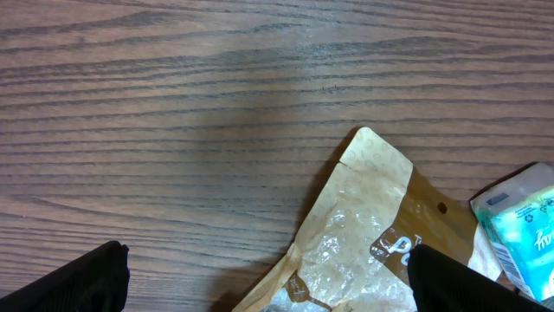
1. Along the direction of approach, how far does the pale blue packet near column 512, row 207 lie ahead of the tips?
approximately 0.066 m
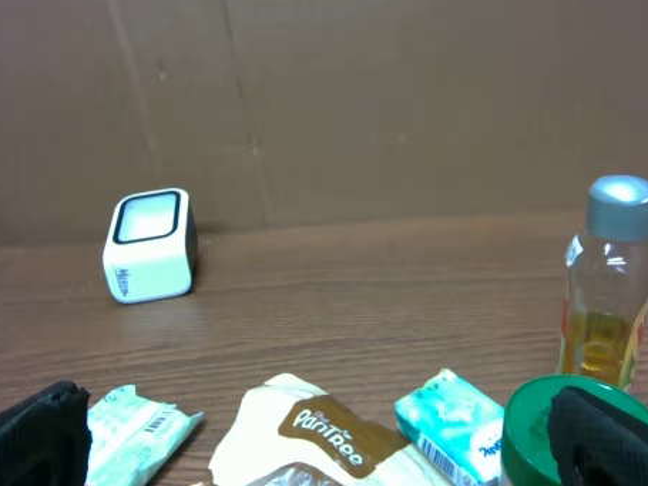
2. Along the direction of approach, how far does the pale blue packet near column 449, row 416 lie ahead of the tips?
approximately 0.143 m
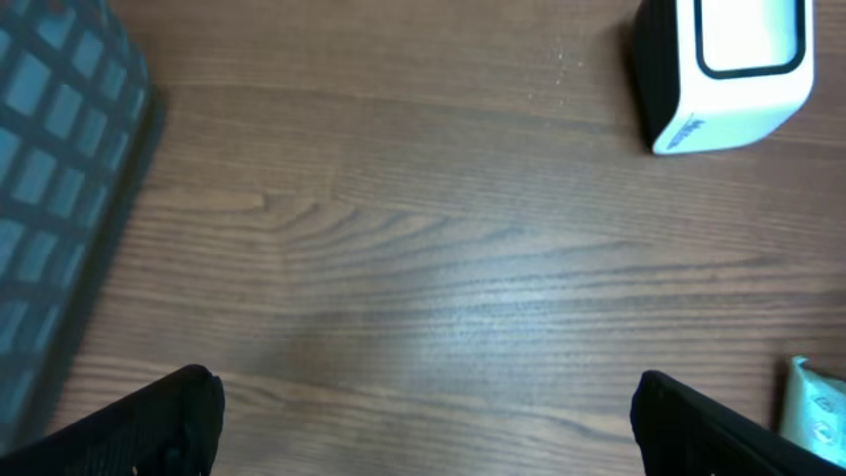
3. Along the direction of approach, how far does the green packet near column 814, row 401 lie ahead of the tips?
approximately 0.118 m
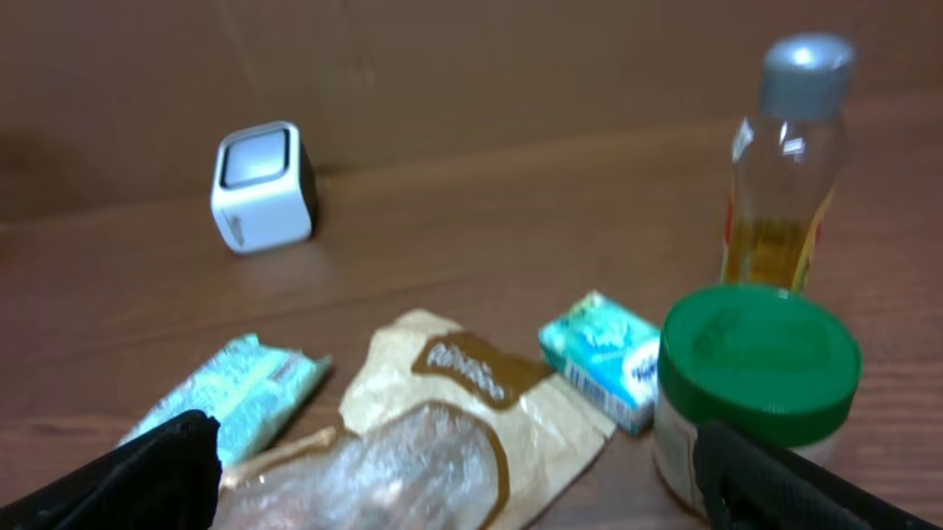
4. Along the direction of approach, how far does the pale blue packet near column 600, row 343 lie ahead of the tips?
approximately 0.153 m
